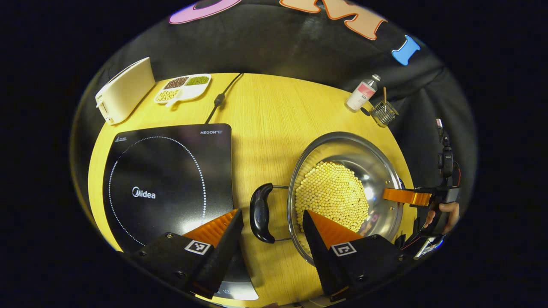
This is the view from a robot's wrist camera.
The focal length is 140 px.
Input: How far does the pot @ (342, 188) sit from the surface at (279, 232)?
A) 5 cm
B) 15 cm
C) 24 cm
D) 9 cm
Output: B
Input: How far does the surface at (222, 239) sit from the surface at (385, 132)?
A) 94 cm
B) 65 cm
Output: B
Input: How far does the surface at (260, 109) sit from the surface at (258, 179)?
A) 19 cm
B) 33 cm
Output: A
Input: How far does the surface at (380, 215) sit from the surface at (182, 207)?
A) 18 cm
B) 35 cm
Output: B
Input: How far is the pot @ (342, 188) from me, looking through this camera?
A) 11 cm
B) 23 cm
C) 50 cm
Output: B
Input: Of the two, the surface at (222, 239) and the surface at (380, 215), which one is farther back?
A) the surface at (380, 215)
B) the surface at (222, 239)
Output: A
